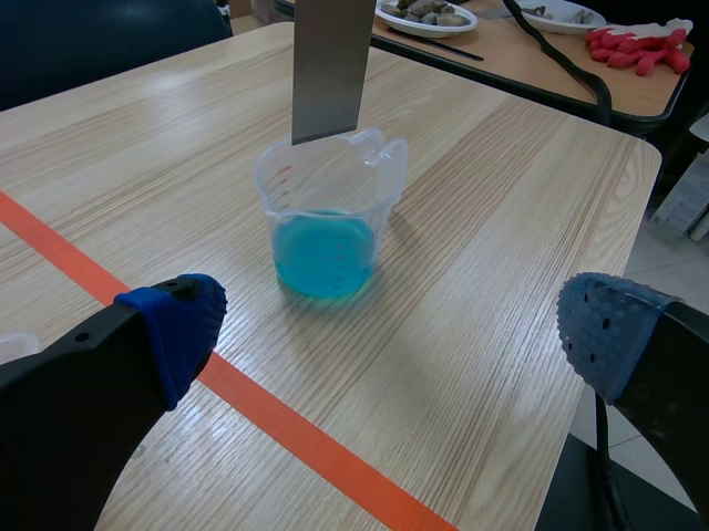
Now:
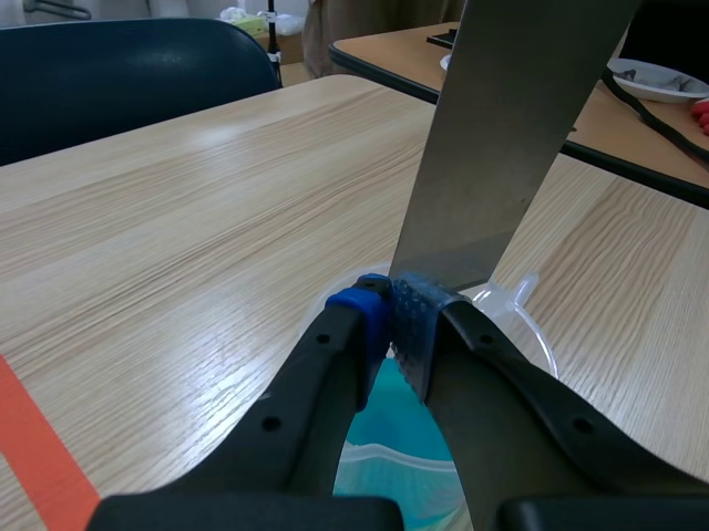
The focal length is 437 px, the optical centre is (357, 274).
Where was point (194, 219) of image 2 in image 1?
[173, 140]
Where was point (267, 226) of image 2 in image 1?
[231, 142]
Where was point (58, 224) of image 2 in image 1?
[67, 148]
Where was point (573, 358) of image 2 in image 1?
[451, 213]
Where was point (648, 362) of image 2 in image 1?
[504, 212]
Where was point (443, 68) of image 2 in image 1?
[376, 12]
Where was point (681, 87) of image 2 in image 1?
[582, 20]
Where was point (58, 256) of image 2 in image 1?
[74, 169]
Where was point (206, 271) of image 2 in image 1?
[188, 173]
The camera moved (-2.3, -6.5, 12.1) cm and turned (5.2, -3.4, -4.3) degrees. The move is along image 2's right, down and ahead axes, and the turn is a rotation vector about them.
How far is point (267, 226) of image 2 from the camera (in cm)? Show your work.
Match in image 1: (231, 142)
Lens distortion: small
Without the rotation = (231, 142) rotated by (-5.2, 3.4, 4.3) degrees = (270, 178)
Parallax in y = 178 − 226 = -48 px
Pixels from centre = 178 − 274 = -96 px
Depth = (focal length × move down − pixels from centre × move ahead) / parallax = (437 × (-6.5) − (-96) × 12.1) / (-48) = (-2840.5 − (-1161.6)) / (-48) = -1678.9 / (-48) = 35.0 cm
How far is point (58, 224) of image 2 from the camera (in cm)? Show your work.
Match in image 1: (67, 148)
Lens distortion: small
Without the rotation = (67, 148) rotated by (-5.2, 3.4, 4.3) degrees = (117, 175)
Parallax in x = 117 − 58 = 59 px
Pixels from centre = 117 − 357 = -240 px
Depth = (focal length × move right − pixels from centre × move ahead) / parallax = (437 × (-2.3) − (-240) × 12.1) / 59 = (-1005.1 − (-2904)) / 59 = 1898.9 / 59 = 32.2 cm
